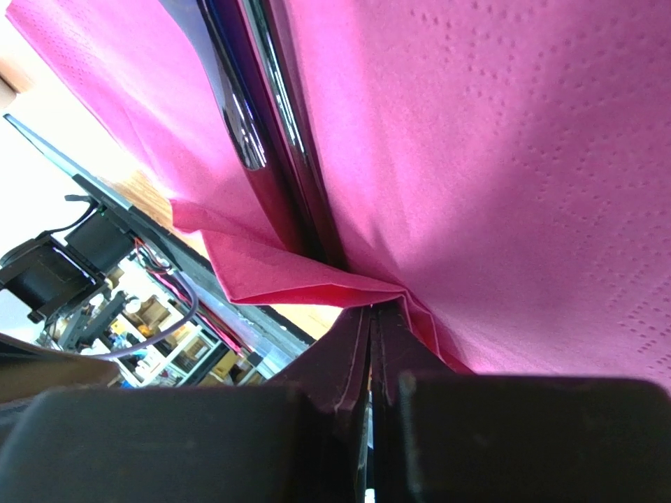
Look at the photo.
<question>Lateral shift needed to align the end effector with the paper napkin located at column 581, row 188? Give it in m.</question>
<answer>0.030 metres right</answer>
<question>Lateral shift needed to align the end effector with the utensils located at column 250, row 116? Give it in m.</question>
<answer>0.028 metres left</answer>
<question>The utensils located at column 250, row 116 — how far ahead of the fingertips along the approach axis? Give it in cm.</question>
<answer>Approximately 1.0 centimetres</answer>
